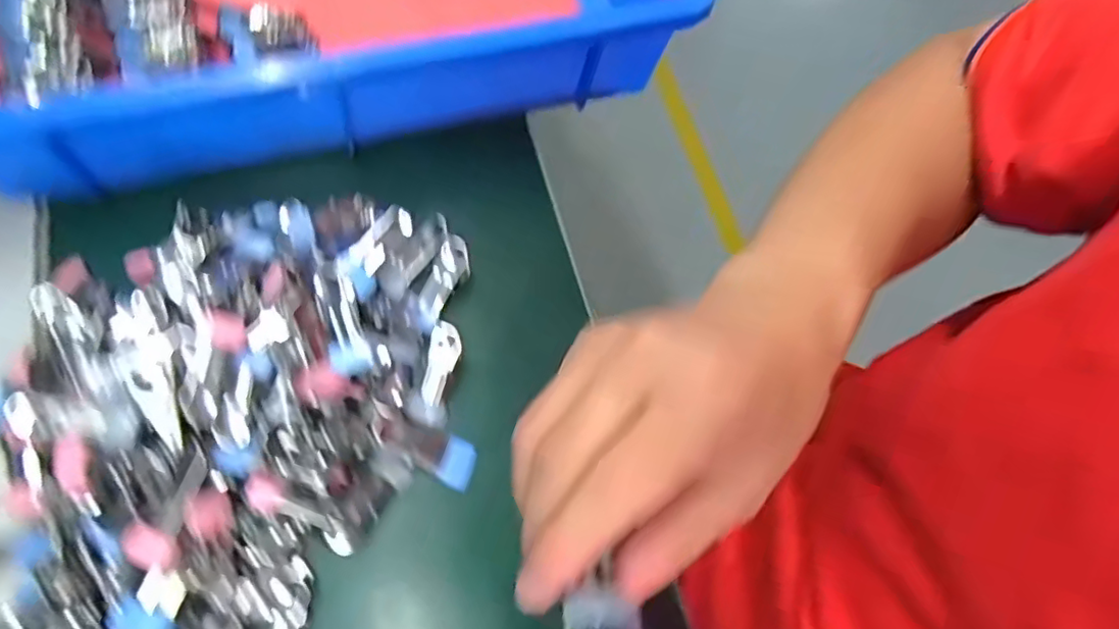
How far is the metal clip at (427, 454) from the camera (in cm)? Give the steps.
Endpoints: (382, 425), (473, 473)
Real size ~ 5.4 cm
Apparent size = sqrt((473 - 382)**2 + (473 - 425)**2) = 103 px
Focal length ~ 620 px
Depth = focal length * real size / apparent size = 620 * 5.4 / 103 = 32.5 cm
